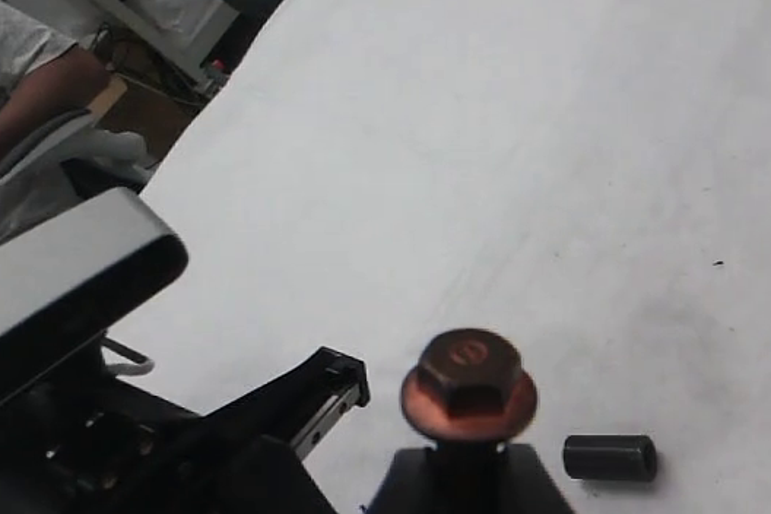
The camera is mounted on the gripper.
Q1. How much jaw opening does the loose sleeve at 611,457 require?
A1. roughly 17 millimetres

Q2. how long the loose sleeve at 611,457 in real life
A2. It's about 37 millimetres long.

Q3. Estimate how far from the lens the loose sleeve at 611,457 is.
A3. It's about 280 millimetres away.

